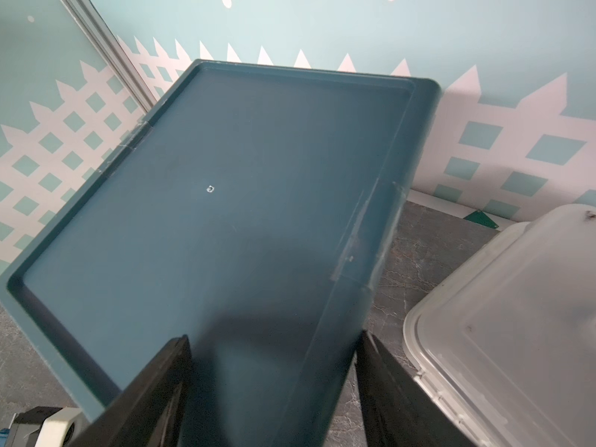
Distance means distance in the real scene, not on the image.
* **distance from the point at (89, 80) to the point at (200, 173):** 555 millimetres.
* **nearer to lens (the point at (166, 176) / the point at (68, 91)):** The point at (166, 176).
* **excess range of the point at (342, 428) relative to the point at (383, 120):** 121 millimetres.
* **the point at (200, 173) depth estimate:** 145 millimetres.
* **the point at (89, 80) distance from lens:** 466 millimetres.
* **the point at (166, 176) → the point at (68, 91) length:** 527 millimetres.
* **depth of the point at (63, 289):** 121 millimetres.
